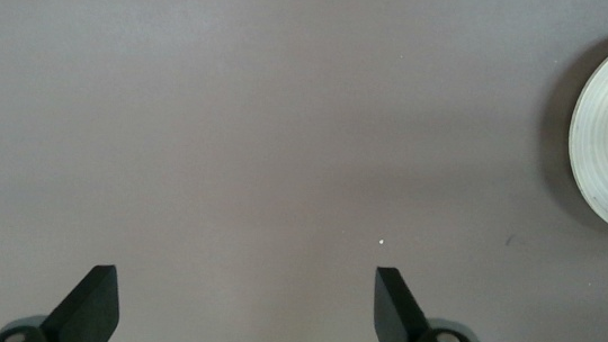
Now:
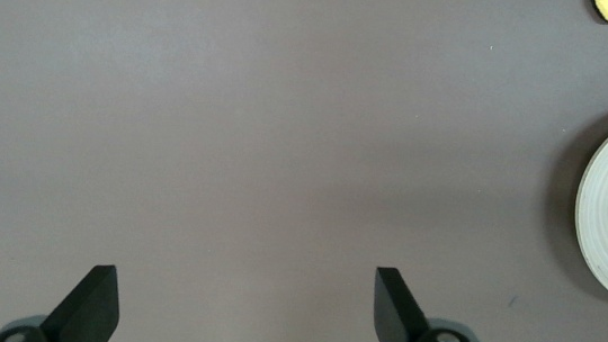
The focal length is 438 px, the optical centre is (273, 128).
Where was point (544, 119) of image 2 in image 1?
[534, 51]
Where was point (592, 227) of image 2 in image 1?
[587, 158]
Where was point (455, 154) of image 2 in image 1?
[443, 94]
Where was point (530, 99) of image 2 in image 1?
[519, 31]
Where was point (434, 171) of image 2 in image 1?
[422, 112]
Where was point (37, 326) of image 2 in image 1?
on the gripper
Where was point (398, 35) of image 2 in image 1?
out of view
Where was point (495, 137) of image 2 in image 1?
[484, 73]
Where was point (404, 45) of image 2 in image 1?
out of view
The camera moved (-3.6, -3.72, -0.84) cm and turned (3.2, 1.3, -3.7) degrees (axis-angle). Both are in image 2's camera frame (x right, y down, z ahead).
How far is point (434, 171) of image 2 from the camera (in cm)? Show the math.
In image 1: (422, 112)
Lens distortion: small
Corrected for the turn = (422, 112) rotated by (-3.2, -1.3, 3.7) degrees = (411, 146)
Shift in y = 146 - 171 = -25 px
Pixels from centre = 146 - 128 = 18 px
Depth = (focal length · move down - pixels from centre · move ahead) / shift = (438 · (-3.72) - 18 · (-0.84)) / (-25) = (-1629.36 - (-15.12)) / (-25) = -1614.24 / (-25) = 64.6 cm
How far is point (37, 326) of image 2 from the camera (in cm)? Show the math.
In image 1: it moves with the camera, so can't triangulate
Depth by eye ≈ 11.5 cm
